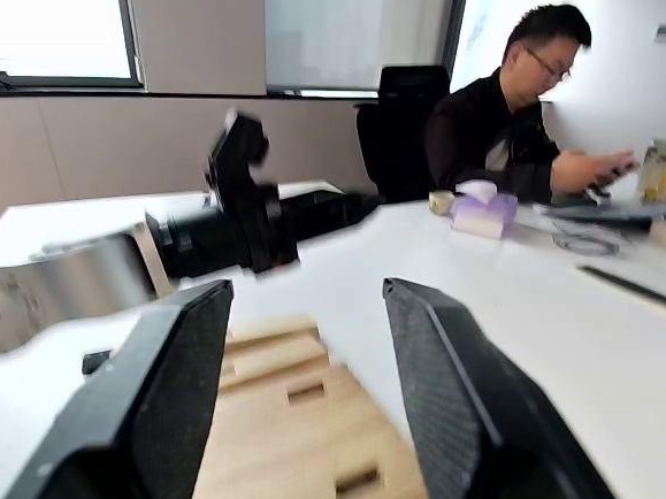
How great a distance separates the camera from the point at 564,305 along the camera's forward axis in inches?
18.59

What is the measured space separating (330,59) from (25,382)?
1742 mm

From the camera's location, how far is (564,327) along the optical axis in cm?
42.7

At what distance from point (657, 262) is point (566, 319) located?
0.302 m

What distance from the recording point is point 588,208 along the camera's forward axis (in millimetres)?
783

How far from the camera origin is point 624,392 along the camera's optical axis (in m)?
0.338

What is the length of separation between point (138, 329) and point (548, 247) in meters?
0.712

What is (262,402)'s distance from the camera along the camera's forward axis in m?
0.278

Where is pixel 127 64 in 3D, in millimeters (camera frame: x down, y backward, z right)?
(-686, -1308, -766)

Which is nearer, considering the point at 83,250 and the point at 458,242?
the point at 83,250

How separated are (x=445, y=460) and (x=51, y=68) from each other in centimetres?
168.6

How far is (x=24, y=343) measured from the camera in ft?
0.642

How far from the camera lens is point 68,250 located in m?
0.203

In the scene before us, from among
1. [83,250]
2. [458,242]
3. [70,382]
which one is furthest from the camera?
[458,242]

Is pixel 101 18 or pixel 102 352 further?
pixel 101 18

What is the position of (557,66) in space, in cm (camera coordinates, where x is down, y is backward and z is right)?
(-48.5, -98.0, 59.4)

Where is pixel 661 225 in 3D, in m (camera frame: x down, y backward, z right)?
(-0.047, -0.739, 0.669)

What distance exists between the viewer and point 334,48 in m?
1.687

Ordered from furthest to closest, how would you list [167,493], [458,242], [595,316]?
1. [458,242]
2. [595,316]
3. [167,493]

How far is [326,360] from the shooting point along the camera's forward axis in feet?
1.070

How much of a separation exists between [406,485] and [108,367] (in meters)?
0.230

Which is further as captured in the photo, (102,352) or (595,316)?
(595,316)

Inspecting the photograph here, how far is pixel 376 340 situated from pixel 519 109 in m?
1.029
